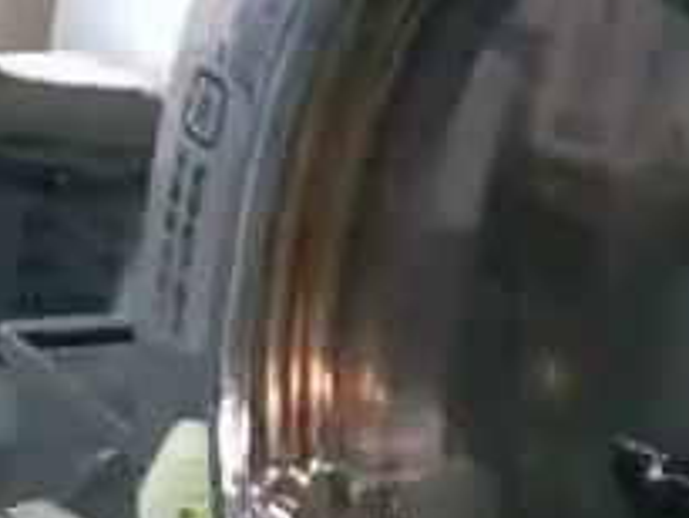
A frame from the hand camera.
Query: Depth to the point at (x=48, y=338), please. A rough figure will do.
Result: 119 centimetres
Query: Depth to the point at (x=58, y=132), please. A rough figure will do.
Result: 155 centimetres
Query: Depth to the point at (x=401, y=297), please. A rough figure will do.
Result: 35 centimetres
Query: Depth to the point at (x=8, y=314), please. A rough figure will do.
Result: 163 centimetres
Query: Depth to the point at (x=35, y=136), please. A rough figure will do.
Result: 153 centimetres
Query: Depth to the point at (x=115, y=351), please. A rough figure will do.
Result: 124 centimetres
